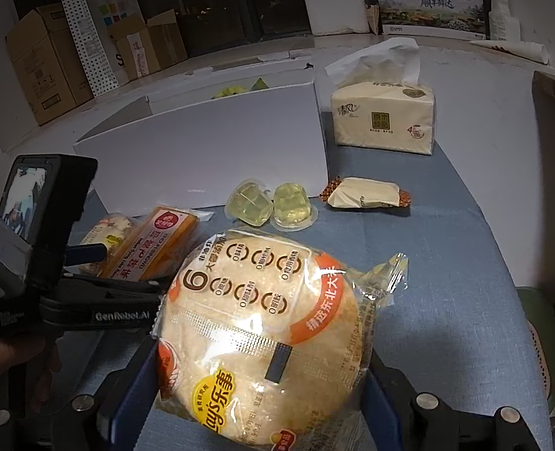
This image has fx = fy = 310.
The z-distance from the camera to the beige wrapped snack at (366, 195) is 27.6 centimeters.
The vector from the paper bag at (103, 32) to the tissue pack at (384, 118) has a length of 87.3 centimeters.
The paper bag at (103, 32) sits 70.0 centimeters from the camera.
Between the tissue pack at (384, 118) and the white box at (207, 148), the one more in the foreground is the white box.
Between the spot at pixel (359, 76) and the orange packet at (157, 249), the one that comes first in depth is the orange packet at (157, 249).
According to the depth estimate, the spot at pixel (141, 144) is 29.9 centimeters from the camera.
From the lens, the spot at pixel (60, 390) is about 17.7 centimeters away.
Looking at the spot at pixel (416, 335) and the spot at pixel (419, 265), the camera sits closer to the spot at pixel (416, 335).
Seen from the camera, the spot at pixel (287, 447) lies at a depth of 8.2 centimeters.
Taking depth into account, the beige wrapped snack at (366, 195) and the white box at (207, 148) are 16.0 centimeters apart.
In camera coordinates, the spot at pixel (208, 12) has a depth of 89.1 centimeters.
